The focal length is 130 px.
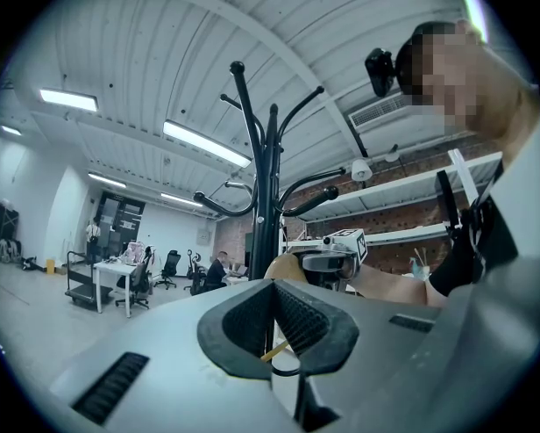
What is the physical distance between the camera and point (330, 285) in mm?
245

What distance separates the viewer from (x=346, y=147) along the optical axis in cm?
177.3

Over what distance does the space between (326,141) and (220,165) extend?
1.893 meters

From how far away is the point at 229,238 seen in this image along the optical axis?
434.8 centimetres

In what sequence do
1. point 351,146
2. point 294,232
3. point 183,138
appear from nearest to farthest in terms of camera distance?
1. point 183,138
2. point 351,146
3. point 294,232

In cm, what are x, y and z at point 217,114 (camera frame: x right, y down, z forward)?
(-67.5, -132.6, 140.5)

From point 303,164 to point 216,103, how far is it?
5.668ft

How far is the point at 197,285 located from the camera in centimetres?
222.3

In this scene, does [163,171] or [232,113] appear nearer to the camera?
[232,113]

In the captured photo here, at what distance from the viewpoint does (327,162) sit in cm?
219.6

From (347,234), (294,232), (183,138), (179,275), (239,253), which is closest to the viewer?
(347,234)

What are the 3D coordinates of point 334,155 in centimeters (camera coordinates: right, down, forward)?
(108.2, -103.4, 198.3)

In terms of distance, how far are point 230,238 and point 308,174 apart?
3.160m

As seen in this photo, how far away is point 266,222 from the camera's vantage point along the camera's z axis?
234 mm

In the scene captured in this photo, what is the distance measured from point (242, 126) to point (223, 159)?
88.1cm

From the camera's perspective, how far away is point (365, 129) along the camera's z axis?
1.192 m

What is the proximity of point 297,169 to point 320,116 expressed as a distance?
1.183 metres

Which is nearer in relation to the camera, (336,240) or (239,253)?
(336,240)

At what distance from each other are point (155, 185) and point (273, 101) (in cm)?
381.2

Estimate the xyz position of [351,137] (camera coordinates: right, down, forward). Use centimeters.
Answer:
(104.6, -101.0, 138.6)

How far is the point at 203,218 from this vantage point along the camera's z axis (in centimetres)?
514.6

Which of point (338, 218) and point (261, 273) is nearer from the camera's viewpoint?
point (261, 273)

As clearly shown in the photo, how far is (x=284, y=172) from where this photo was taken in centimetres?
261.5
